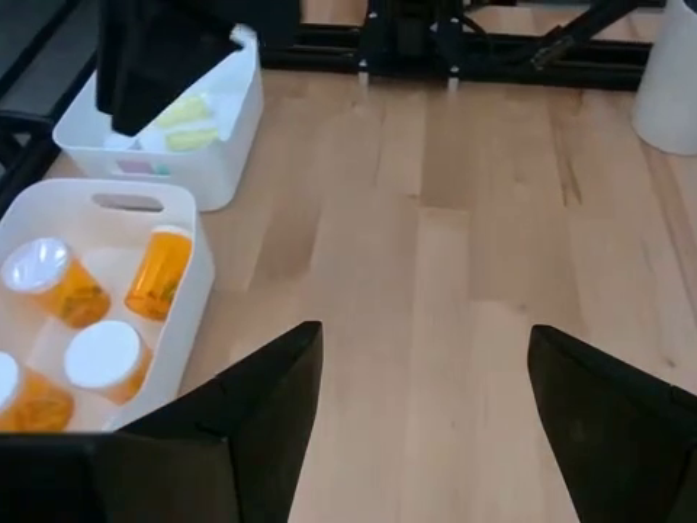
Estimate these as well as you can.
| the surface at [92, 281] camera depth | 0.39 meters |
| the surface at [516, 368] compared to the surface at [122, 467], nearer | the surface at [122, 467] |
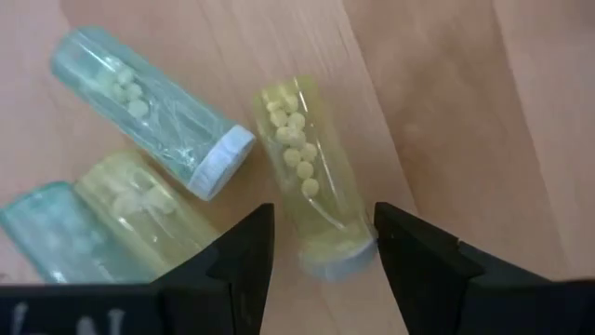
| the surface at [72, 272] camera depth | 0.10 meters |
